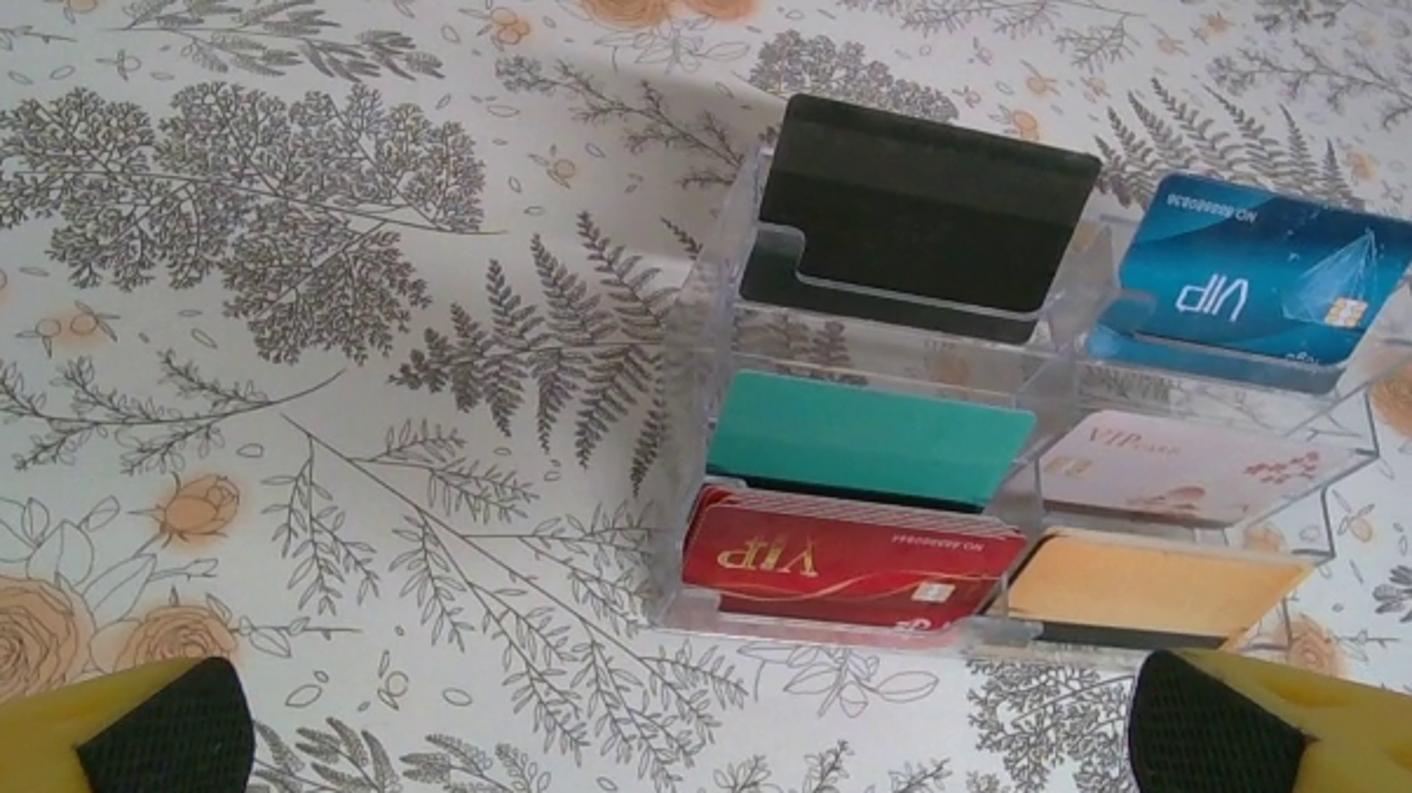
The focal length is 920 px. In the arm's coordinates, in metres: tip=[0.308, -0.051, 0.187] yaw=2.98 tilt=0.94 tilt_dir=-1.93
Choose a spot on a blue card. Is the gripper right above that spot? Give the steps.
Blue card: at (1241, 280)
Spot straight below the gripper: (524, 778)
Offset right in the image ≈ 0.181 m
Offset up in the image ≈ 0.121 m
Image right, in the arm's axes = (cos(yaw), sin(yaw)) = (cos(2.98), sin(2.98)) = (-0.987, 0.161)
Image up, in the arm's axes = (-sin(yaw), cos(yaw)) = (-0.161, -0.987)
Move = offset right * image right + offset up * image up = 0.181 * (-0.987, 0.161) + 0.121 * (-0.161, -0.987) = (-0.198, -0.090) m
Goal = tip + move = (0.308, -0.051) + (-0.198, -0.090) = (0.110, -0.141) m
Distance to move = sqrt((-0.198)^2 + (-0.090)^2) = 0.217 m
Lined up (within 0.02 m)? 0.217 >= 0.02, so no
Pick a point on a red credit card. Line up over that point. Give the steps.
Red credit card: at (920, 568)
Spot straight below the gripper: (524, 778)
Offset right in the image ≈ 0.103 m
Offset up in the image ≈ 0.051 m
Image right, in the arm's axes = (cos(yaw), sin(yaw)) = (cos(2.98), sin(2.98)) = (-0.987, 0.161)
Image up, in the arm's axes = (-sin(yaw), cos(yaw)) = (-0.161, -0.987)
Move = offset right * image right + offset up * image up = 0.103 * (-0.987, 0.161) + 0.051 * (-0.161, -0.987) = (-0.110, -0.034) m
Goal = tip + move = (0.308, -0.051) + (-0.110, -0.034) = (0.198, -0.085) m
Distance to move = sqrt((-0.110)^2 + (-0.034)^2) = 0.115 m
Lined up already (within 0.02 m)? 0.115 >= 0.02, so no
